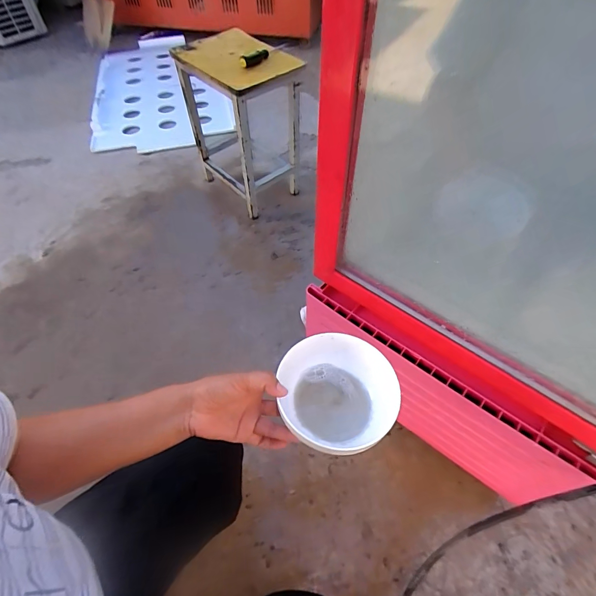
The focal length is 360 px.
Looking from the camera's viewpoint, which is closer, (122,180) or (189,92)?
(189,92)

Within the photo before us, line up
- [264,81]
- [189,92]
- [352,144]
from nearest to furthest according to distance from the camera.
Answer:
1. [352,144]
2. [264,81]
3. [189,92]

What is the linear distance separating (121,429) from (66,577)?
150mm

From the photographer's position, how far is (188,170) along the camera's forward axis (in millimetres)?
1345

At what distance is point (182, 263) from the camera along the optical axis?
1.109 m

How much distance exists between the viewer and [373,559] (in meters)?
0.700

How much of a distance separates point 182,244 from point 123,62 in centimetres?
131.6

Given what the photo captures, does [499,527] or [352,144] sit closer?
[352,144]

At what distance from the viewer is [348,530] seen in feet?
2.371

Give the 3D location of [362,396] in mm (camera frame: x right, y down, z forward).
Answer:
(82, 126, 455)

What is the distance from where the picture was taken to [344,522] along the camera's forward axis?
2.395 feet

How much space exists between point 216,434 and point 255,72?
90.1 centimetres

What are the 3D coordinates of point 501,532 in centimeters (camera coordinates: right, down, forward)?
(41.4, 47.6, 72.4)

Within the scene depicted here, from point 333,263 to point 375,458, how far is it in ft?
1.561

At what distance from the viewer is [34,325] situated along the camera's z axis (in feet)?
3.293

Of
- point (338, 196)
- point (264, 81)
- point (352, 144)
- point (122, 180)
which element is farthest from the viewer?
point (122, 180)

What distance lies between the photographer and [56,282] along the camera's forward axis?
42.09 inches

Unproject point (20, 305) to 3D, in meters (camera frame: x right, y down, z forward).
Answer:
(-0.803, 0.023, 1.031)

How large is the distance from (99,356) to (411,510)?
835 mm

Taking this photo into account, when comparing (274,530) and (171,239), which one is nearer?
(274,530)

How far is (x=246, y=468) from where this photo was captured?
2.589 ft

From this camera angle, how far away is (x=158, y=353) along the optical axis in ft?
3.114

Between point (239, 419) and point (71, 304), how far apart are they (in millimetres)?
864
